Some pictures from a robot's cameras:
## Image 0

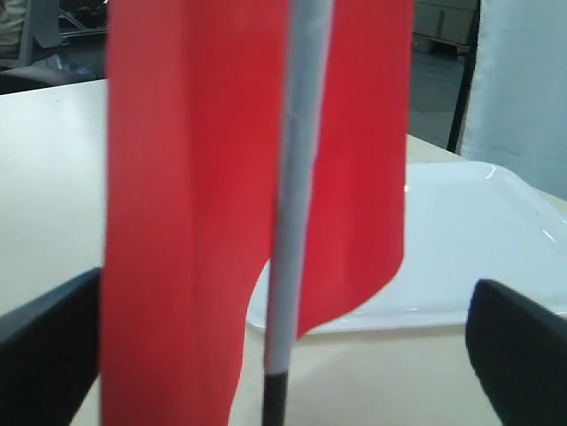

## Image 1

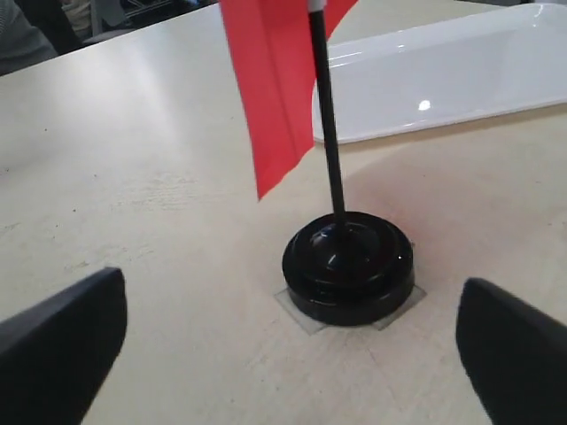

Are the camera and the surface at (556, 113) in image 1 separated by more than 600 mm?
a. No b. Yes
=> a. No
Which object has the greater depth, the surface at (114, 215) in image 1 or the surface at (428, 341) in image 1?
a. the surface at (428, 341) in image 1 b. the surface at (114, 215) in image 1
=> b. the surface at (114, 215) in image 1
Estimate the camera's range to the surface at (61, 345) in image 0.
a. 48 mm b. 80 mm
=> b. 80 mm
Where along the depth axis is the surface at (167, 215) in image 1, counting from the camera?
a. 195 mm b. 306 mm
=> b. 306 mm
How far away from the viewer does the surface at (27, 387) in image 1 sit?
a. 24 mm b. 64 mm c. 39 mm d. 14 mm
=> b. 64 mm
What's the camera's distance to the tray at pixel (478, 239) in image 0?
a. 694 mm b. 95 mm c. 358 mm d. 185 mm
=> c. 358 mm
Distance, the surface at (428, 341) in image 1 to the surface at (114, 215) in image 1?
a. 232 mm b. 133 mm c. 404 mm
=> a. 232 mm
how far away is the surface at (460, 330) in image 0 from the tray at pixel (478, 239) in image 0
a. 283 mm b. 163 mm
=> a. 283 mm
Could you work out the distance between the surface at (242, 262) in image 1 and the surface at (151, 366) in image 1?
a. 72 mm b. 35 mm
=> a. 72 mm
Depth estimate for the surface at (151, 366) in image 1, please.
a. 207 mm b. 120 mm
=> a. 207 mm
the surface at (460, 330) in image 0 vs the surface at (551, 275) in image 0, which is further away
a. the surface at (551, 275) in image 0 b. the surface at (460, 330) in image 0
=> a. the surface at (551, 275) in image 0
